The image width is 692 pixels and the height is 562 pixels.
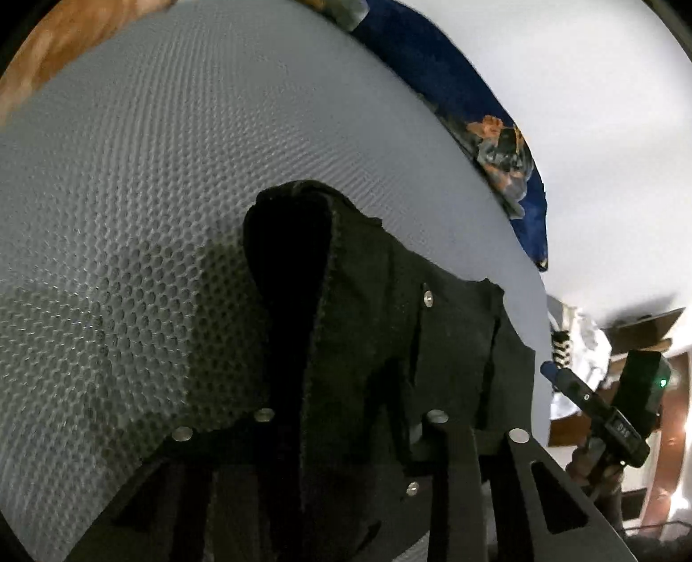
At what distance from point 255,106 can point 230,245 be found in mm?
103

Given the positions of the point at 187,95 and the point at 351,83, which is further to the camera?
the point at 351,83

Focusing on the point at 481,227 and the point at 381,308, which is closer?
the point at 381,308

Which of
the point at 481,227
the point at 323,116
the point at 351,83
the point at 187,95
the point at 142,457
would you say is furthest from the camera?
the point at 481,227

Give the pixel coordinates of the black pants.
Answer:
(372, 346)

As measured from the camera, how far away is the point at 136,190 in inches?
3.69

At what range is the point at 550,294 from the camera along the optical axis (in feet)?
3.336

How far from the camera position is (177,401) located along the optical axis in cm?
9.0

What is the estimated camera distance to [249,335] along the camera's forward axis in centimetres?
12.0

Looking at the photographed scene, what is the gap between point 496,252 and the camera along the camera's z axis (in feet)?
1.360

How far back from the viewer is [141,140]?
0.317 feet

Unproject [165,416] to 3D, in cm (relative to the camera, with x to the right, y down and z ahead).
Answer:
(-7.4, 5.4, 8.4)

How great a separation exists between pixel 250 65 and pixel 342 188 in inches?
4.98

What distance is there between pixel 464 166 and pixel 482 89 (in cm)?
14.9

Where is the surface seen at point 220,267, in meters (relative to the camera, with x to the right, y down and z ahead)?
(-0.058, -0.006, 0.118)

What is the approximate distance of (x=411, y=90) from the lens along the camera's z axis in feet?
1.188

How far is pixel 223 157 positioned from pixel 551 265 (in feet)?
3.667

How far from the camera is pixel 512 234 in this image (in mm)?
569
